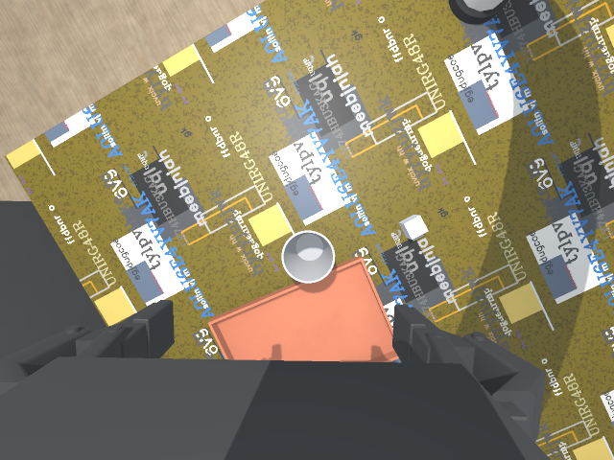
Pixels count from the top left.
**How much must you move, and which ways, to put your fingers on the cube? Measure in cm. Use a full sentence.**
To bring the fingertips to the cube, the gripper must move 18.4 cm right, 1.5 cm up and 31.9 cm forward.

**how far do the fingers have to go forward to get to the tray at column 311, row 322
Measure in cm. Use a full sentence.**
In the pointing direction, the distance still to close between the jaws and the tray is 34.7 cm.

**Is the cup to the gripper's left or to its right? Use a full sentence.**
From the hand's current position, the cup is to the right.

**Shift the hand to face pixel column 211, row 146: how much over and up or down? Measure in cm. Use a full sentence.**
In the wrist camera view, aligning the jaws with pixel column 211, row 146 takes a move of 15.1 cm left and 14.9 cm up.

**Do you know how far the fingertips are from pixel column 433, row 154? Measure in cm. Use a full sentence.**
Measured at the fingertips, my distance to pixel column 433, row 154 is 43.5 cm.

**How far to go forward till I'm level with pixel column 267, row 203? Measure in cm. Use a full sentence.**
The along-axis distance from the fingertips to pixel column 267, row 203 works out to 35.7 cm.

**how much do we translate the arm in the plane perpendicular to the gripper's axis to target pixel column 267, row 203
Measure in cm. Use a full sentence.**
Aligning the claw with pixel column 267, row 203 in the end effector's frame takes 5.7 cm left and 5.1 cm up.

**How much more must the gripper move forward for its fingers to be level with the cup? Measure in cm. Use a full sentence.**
Looking down the gripper's axis, the fingertips are behind the cup by 34.9 cm.

